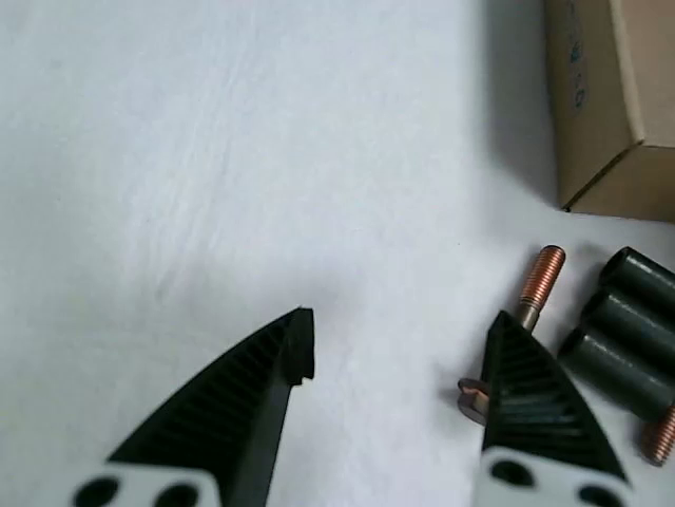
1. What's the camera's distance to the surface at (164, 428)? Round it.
From the viewpoint of this photo, the surface at (164, 428) is 9 centimeters away.
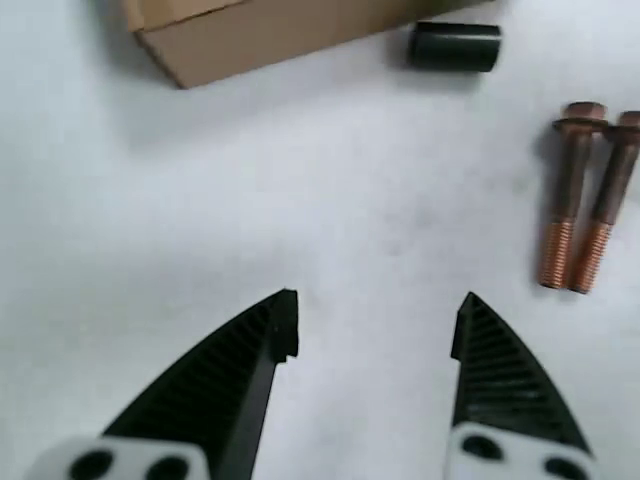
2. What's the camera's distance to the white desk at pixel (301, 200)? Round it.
From the viewpoint of this photo, the white desk at pixel (301, 200) is 20 centimeters away.
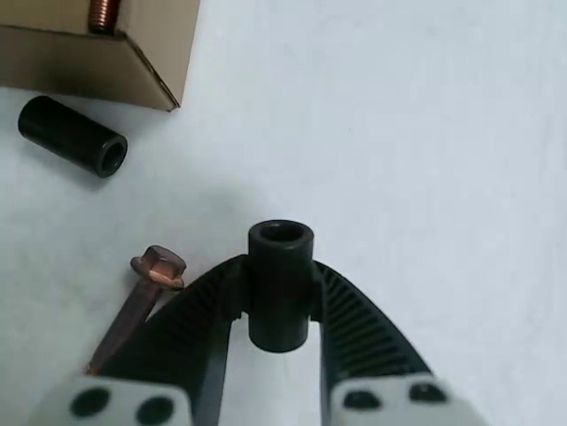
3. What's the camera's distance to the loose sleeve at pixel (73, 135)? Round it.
From the viewpoint of this photo, the loose sleeve at pixel (73, 135) is 15 centimeters away.
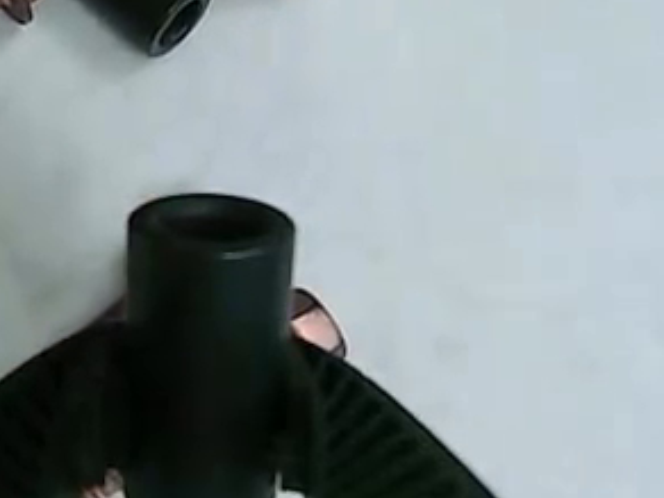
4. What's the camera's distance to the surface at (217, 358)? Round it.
From the viewpoint of this photo, the surface at (217, 358) is 12 centimeters away.
